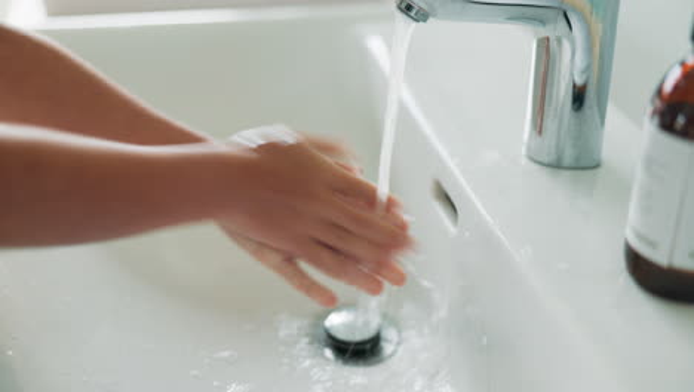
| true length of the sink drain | 6.1 centimeters. |
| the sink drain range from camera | 92.4 centimeters. |
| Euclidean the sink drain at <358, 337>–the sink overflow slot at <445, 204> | 12.5 centimeters. |
